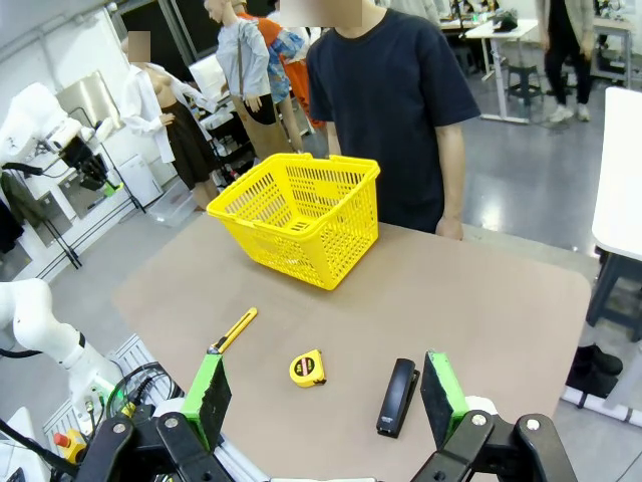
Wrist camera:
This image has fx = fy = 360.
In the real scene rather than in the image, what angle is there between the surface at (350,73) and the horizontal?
approximately 81 deg
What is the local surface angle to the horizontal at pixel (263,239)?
approximately 80 deg
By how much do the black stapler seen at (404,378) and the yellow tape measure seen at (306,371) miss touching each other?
approximately 12.4 centimeters
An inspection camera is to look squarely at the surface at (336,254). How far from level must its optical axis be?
approximately 8 deg
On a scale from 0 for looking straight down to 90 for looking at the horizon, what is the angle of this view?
approximately 54 deg
